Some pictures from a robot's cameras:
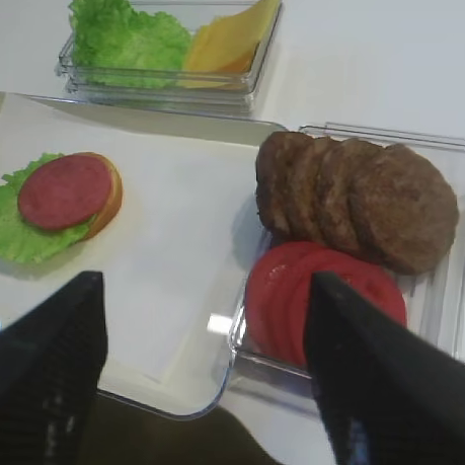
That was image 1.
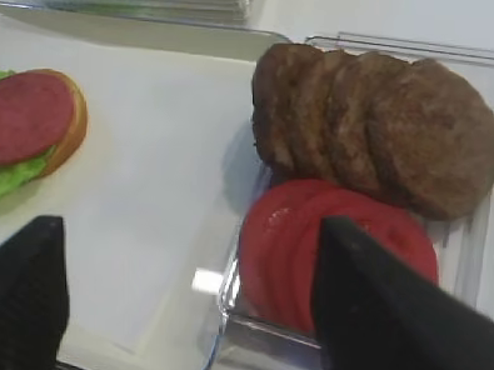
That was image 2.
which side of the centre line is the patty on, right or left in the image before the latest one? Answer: right
